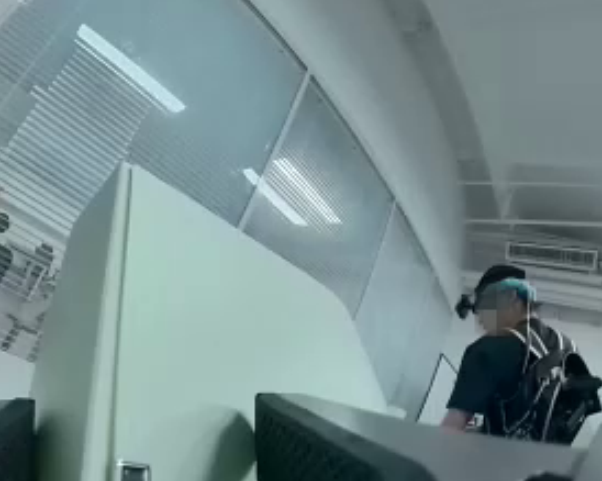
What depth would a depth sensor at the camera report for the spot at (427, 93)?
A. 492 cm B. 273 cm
B
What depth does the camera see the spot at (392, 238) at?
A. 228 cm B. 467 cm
A
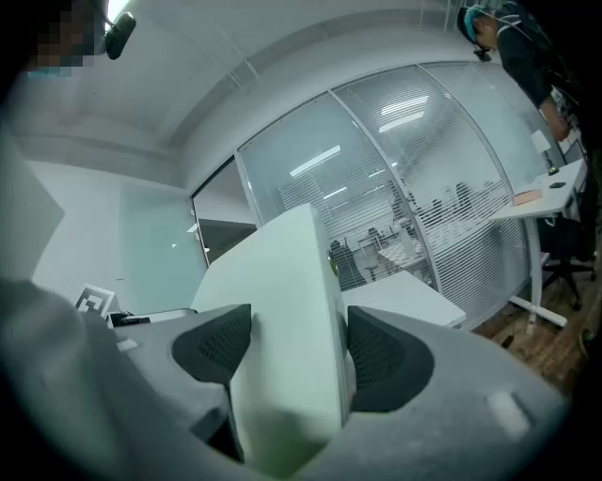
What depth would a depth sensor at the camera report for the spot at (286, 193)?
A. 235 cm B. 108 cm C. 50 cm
B
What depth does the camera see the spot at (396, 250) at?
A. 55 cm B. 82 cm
B
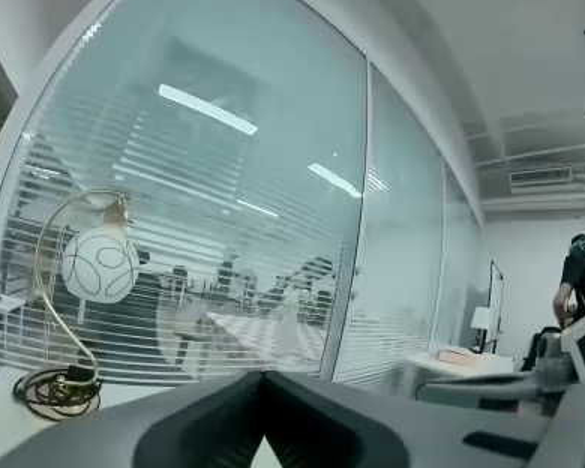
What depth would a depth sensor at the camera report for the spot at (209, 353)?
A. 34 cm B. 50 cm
B
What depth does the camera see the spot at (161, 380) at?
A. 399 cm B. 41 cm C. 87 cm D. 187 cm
B
